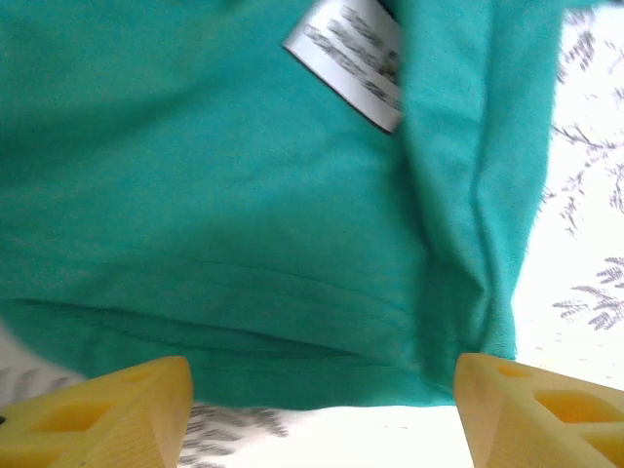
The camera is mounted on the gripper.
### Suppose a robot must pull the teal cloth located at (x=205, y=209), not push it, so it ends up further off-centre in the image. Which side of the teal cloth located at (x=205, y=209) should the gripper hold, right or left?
Left.

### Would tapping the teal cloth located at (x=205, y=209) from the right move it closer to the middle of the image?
No.

